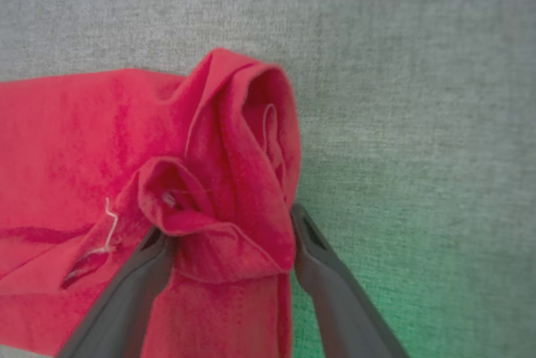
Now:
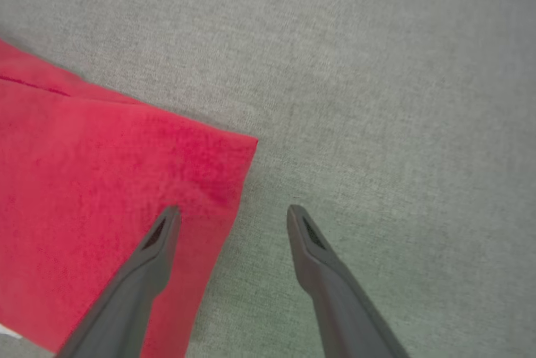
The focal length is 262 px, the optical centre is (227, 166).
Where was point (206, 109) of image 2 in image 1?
[184, 70]
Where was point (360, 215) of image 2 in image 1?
[484, 176]
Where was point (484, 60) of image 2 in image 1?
out of view
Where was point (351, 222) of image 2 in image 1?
[468, 192]
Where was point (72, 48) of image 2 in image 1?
[8, 46]
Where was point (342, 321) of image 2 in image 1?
on the gripper
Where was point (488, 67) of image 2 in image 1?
out of view
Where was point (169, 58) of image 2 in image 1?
[117, 13]
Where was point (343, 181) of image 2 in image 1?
[440, 122]
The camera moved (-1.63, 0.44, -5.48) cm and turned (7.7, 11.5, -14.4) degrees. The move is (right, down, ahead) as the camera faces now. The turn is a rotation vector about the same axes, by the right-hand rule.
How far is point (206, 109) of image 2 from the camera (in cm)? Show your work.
Same point in image 1: (184, 70)
Lens distortion: small
Corrected for the turn = (184, 70) rotated by (-7.7, -11.5, 14.4) degrees = (153, 91)
Parallax in x = 153 - 206 = -53 px
Pixels from centre = 153 - 227 = -74 px
Depth = (focal length × move right - pixels from centre × move ahead) / parallax = (262 × (-1.63) - (-74) × (-5.48)) / (-53) = (-427.06 - 405.52) / (-53) = -832.58 / (-53) = 15.7 cm
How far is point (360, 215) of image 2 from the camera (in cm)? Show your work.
Same point in image 1: (484, 176)
Lens distortion: too large to triangulate
Estimated depth ≈ 14.3 cm
